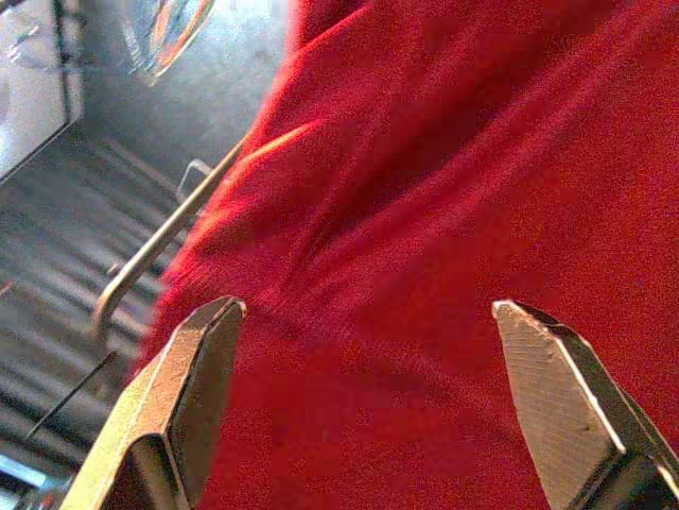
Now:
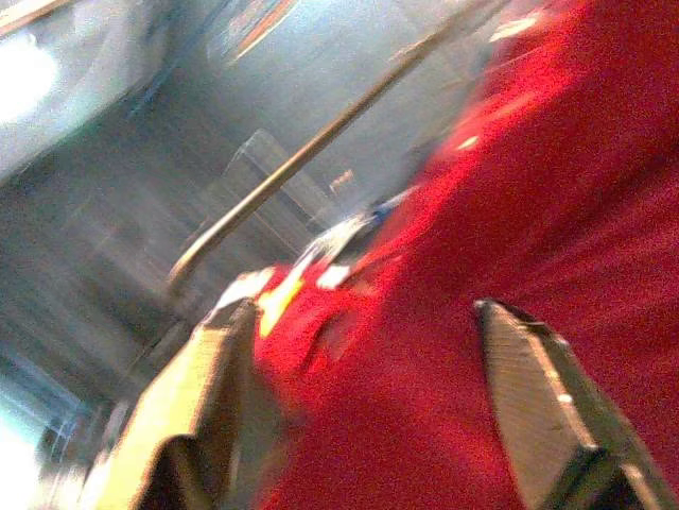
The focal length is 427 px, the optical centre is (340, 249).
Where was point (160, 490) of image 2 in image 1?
on the gripper
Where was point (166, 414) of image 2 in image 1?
on the gripper
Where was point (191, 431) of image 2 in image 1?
on the gripper
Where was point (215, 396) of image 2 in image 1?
on the gripper
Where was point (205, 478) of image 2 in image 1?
on the gripper
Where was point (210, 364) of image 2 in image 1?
on the gripper
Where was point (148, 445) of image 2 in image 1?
on the gripper
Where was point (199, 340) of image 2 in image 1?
on the gripper
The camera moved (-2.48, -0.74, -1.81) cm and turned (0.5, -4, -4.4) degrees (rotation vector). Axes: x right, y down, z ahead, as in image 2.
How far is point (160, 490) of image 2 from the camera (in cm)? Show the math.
In image 1: it moves with the camera, so can't triangulate
Estimated depth ≈ 6.2 cm
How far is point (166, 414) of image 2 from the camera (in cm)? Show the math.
In image 1: it moves with the camera, so can't triangulate
Estimated depth ≈ 6.8 cm
